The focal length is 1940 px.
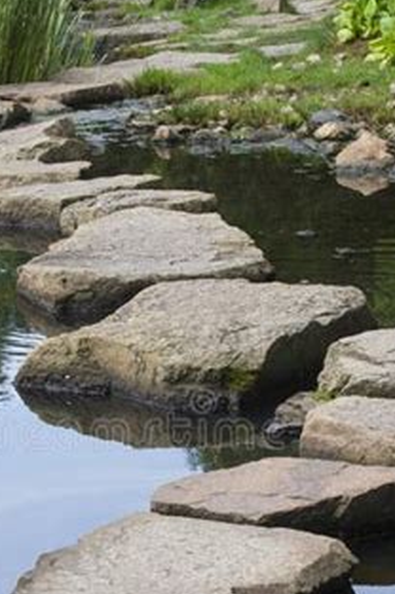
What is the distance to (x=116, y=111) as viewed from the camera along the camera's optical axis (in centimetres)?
1061

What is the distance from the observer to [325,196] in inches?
313

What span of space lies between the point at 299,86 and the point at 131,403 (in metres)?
5.25

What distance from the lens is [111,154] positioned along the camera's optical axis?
9294mm

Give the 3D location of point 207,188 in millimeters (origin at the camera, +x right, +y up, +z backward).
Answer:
(44, 459, -8293)

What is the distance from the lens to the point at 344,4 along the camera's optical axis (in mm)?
12158

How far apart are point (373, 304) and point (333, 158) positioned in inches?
113

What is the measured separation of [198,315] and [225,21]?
859 cm

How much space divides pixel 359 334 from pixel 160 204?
2.27 m

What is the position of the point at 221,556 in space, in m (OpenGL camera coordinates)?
(0.05, -0.50, -3.72)

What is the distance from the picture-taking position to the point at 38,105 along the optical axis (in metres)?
10.2

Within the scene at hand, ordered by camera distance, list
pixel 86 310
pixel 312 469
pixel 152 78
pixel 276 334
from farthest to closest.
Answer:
pixel 152 78
pixel 86 310
pixel 276 334
pixel 312 469

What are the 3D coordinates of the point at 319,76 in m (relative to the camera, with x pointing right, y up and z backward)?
(0.65, 1.16, -10.35)

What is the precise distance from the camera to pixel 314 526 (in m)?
4.00

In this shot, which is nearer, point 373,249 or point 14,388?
point 14,388

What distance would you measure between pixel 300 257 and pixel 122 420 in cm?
184

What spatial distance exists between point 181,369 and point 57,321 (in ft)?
3.60

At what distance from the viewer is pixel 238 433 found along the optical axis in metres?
4.88

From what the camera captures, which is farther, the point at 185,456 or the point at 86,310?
the point at 86,310

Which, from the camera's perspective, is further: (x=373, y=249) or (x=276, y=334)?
(x=373, y=249)

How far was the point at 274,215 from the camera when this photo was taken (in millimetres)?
7568

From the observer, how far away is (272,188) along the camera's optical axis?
26.9 feet

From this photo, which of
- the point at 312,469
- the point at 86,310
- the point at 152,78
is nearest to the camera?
the point at 312,469
